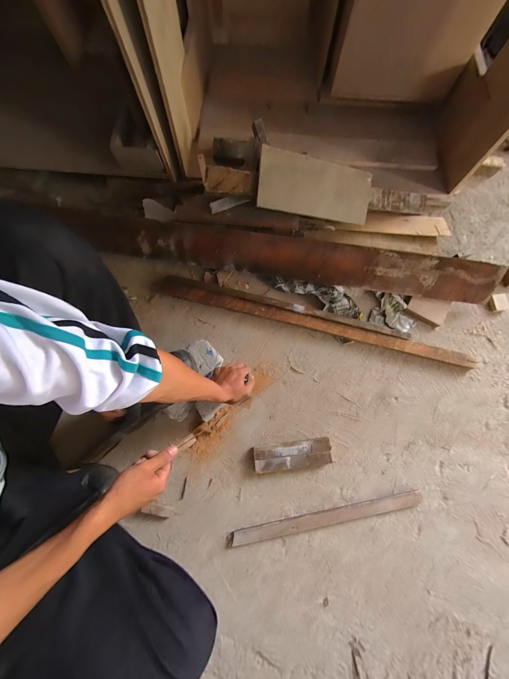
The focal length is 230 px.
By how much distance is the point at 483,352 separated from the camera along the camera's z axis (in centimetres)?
71.3

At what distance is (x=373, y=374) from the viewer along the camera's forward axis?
69.5 centimetres

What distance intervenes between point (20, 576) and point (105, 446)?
1.126 ft

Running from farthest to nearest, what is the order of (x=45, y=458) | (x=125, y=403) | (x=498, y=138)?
(x=498, y=138)
(x=45, y=458)
(x=125, y=403)

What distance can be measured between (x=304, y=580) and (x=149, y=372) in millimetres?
658

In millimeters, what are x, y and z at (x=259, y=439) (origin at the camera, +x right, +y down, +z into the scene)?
(13, 275, 646)

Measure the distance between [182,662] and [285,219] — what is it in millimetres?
900

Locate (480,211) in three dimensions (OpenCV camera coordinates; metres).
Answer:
(0.833, -0.471, 0.865)

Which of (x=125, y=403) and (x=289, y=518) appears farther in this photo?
(x=289, y=518)

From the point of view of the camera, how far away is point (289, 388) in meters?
0.683

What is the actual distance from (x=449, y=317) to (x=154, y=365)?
87.6 cm

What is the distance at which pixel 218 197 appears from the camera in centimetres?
64.7

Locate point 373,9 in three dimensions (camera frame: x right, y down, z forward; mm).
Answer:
(352, -978, 695)

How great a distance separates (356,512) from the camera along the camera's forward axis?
1.961ft

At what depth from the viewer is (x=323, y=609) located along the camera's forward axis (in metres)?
0.551

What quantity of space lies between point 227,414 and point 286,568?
39.1cm

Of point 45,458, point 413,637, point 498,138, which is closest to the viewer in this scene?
point 45,458

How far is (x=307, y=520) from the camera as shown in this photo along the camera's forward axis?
58.9cm

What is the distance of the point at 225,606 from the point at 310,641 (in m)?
0.210

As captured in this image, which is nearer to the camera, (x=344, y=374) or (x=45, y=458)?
(x=45, y=458)

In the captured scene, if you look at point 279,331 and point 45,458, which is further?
point 279,331

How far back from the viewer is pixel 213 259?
2.404ft

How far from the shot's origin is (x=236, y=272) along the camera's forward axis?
75.4cm
